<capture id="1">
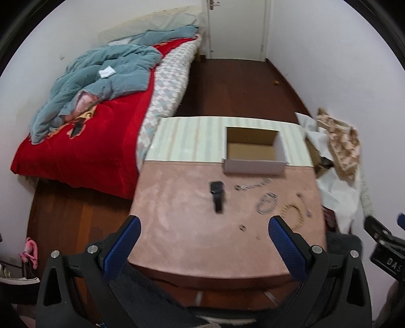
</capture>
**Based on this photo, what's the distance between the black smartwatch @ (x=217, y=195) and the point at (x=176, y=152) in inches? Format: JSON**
{"result_in": 8.4}

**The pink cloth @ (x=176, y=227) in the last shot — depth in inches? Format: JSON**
{"result_in": 15.1}

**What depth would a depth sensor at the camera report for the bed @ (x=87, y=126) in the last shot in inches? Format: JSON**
{"result_in": 21.5}

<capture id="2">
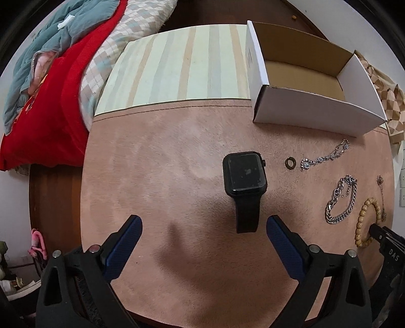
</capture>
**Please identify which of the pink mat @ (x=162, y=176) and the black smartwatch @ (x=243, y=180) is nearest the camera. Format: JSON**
{"result": "black smartwatch"}

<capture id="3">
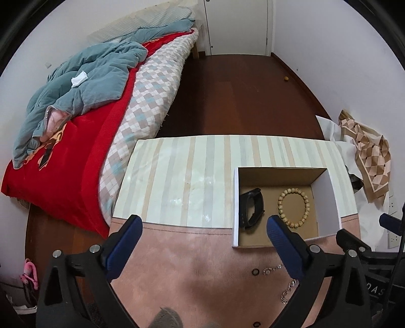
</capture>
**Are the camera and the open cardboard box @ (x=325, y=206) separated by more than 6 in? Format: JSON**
{"result": true}

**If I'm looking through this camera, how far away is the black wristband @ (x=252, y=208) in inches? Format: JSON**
{"result_in": 10.7}

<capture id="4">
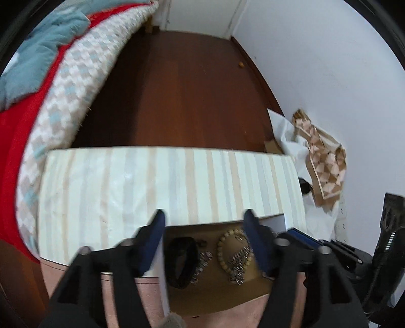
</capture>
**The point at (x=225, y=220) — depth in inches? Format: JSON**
{"result_in": 9.9}

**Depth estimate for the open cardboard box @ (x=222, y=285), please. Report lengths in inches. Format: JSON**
{"result_in": 8.1}

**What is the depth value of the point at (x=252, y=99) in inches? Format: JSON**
{"result_in": 43.1}

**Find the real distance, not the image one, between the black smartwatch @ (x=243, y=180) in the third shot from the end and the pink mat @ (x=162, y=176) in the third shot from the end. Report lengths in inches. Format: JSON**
{"result_in": 3.9}

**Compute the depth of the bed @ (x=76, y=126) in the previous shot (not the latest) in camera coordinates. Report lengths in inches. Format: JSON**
{"result_in": 15.9}

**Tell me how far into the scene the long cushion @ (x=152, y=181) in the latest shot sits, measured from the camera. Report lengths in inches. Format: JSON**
{"result_in": 9.5}

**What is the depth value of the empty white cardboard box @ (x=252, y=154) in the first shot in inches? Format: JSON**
{"result_in": 18.9}

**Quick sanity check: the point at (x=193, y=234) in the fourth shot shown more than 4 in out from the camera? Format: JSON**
{"result": true}

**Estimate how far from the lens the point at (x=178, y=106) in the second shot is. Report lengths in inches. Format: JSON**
{"result_in": 7.3}

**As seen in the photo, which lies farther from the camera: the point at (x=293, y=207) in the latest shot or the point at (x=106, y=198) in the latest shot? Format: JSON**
{"result": "point at (x=293, y=207) in the latest shot"}

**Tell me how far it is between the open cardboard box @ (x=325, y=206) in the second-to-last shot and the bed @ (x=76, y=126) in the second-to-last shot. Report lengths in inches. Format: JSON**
{"result_in": 29.4}

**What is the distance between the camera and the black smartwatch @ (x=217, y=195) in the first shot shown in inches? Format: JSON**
{"result_in": 14.8}

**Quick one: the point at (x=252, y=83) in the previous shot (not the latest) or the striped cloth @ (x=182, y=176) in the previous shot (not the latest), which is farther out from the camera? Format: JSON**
{"result": "point at (x=252, y=83) in the previous shot (not the latest)"}

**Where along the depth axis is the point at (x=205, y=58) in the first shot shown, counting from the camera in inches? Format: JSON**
{"result_in": 76.9}

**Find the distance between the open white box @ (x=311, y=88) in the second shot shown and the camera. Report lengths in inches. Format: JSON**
{"result_in": 6.4}

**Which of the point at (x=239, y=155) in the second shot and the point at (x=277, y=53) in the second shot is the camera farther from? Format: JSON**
{"result": "point at (x=277, y=53) in the second shot"}

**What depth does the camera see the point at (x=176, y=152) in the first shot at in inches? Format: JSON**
{"result_in": 19.7}

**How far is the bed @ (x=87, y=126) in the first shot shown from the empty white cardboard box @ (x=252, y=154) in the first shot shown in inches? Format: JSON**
{"result_in": 28.0}

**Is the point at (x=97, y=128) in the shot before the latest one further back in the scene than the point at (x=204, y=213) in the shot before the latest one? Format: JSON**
{"result": true}

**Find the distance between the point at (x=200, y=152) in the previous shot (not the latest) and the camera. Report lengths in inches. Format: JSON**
{"result_in": 13.7}

